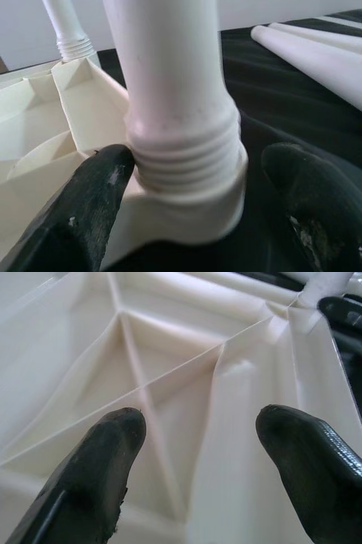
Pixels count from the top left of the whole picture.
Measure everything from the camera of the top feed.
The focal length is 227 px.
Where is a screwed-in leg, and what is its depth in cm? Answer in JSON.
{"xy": [170, 85], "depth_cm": 7.0}
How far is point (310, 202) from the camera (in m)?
0.069
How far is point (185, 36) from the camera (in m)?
0.068
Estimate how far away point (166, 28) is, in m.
0.065
